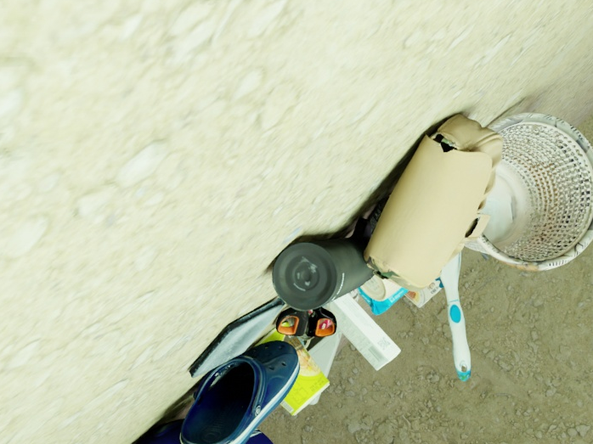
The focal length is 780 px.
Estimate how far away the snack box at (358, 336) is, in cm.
114.9
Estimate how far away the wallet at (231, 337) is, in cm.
95.2
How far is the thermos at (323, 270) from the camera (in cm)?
87.7
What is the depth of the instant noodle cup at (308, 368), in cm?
124.8
